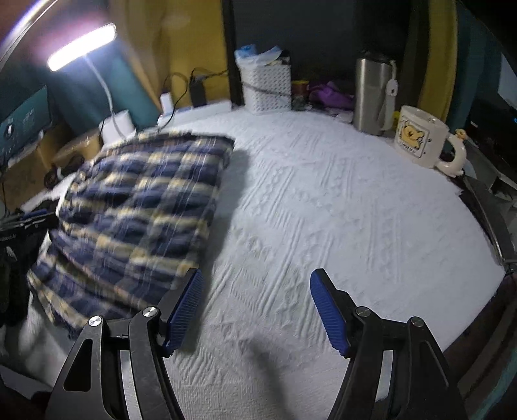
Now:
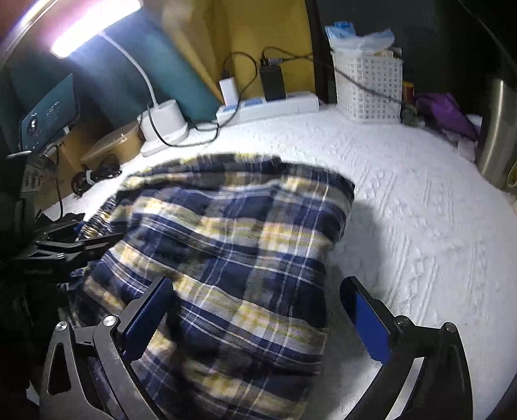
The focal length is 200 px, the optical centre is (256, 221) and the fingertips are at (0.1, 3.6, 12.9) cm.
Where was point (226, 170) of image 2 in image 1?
[164, 139]
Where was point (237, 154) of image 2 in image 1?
[170, 132]
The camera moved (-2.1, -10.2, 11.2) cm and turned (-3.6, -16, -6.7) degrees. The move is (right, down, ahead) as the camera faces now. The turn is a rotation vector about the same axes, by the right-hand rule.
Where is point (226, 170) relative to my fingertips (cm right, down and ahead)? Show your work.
In image 1: (164, 139)
Lens distortion: too large to triangulate
Depth by eye ≈ 14.6 cm
Right of the camera ≈ -2.3 cm
Down from the camera ≈ -3.9 cm
Offset = (right, down, depth) − fingertips = (-2.3, -3.9, 14.6) − (0.1, 3.6, 12.9) = (-2.4, -7.5, 1.7) cm
Is that point where the fingertips would close? no
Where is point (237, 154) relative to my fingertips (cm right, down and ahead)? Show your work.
In image 1: (170, 132)
Lens distortion: too large to triangulate
Depth by eye ≈ 15.1 cm
Right of the camera ≈ -1.5 cm
Down from the camera ≈ -5.3 cm
Offset = (right, down, depth) − fingertips = (-1.5, -5.3, 15.1) − (0.1, 3.6, 12.9) = (-1.6, -8.9, 2.2) cm
Is that point where the fingertips would close? no
